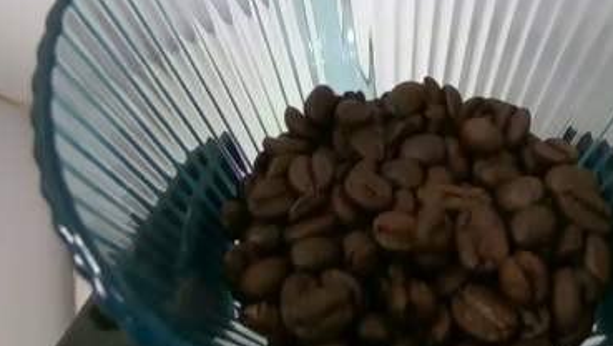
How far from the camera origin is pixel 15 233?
39.6 cm

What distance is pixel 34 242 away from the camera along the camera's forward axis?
0.40 metres

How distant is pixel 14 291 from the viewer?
0.37 metres

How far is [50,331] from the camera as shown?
14.96 inches
